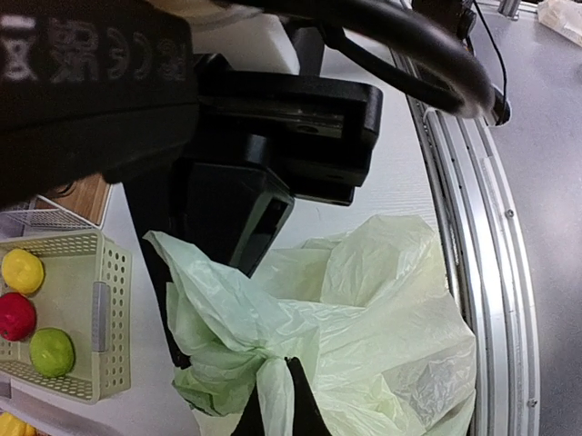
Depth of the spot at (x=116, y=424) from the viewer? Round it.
Roughly 12 inches.
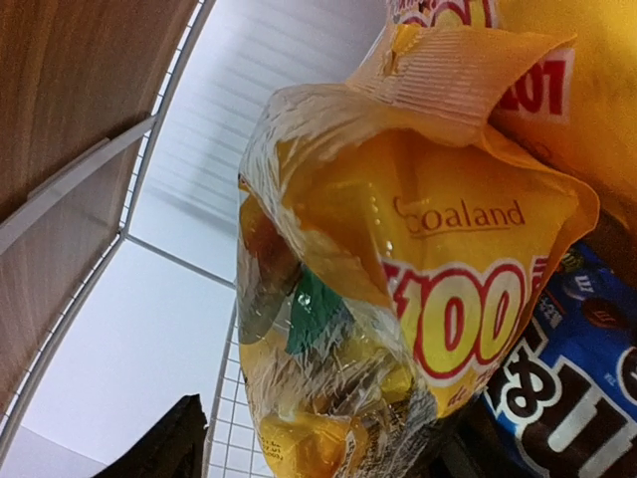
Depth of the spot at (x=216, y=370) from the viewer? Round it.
Roughly 15 inches.
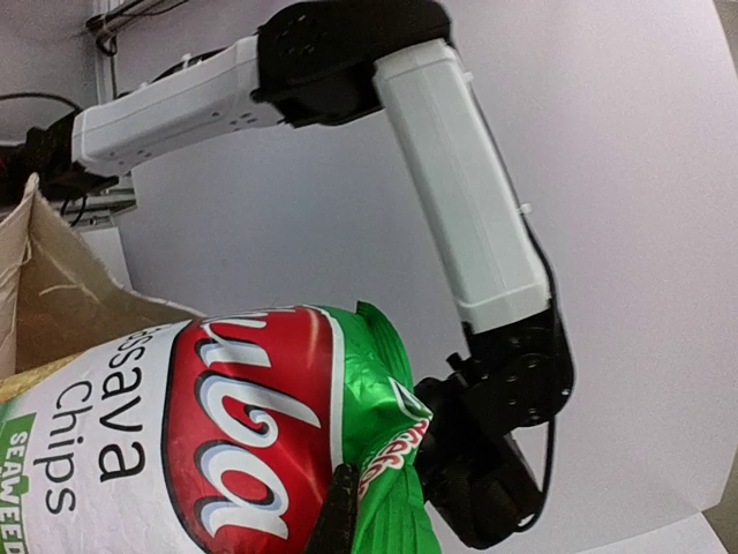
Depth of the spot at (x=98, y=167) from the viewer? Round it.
Roughly 12 inches.
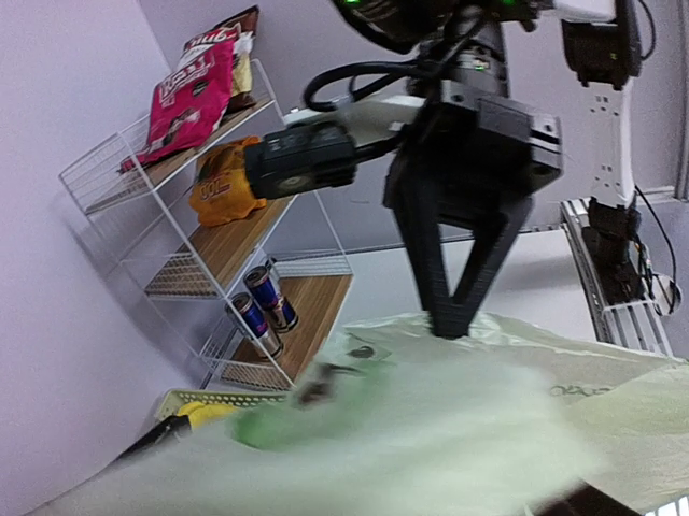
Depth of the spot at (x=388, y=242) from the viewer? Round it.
Roughly 34 inches.
